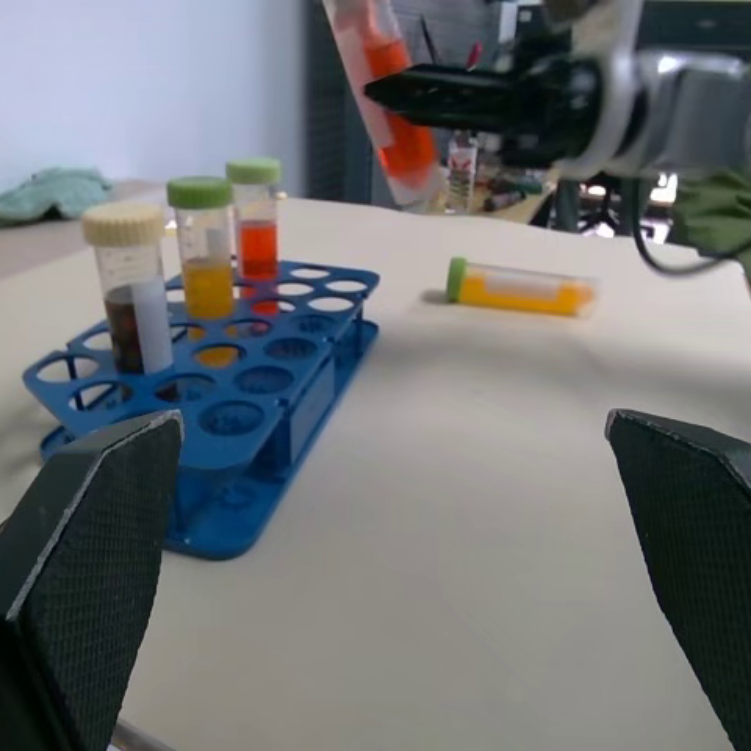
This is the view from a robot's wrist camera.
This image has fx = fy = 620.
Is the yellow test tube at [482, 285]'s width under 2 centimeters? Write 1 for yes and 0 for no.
0

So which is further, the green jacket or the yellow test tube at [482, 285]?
The green jacket.

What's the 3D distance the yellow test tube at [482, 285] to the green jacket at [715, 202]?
Around 66.6 centimeters.

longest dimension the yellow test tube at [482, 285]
Around 11.5 centimeters.

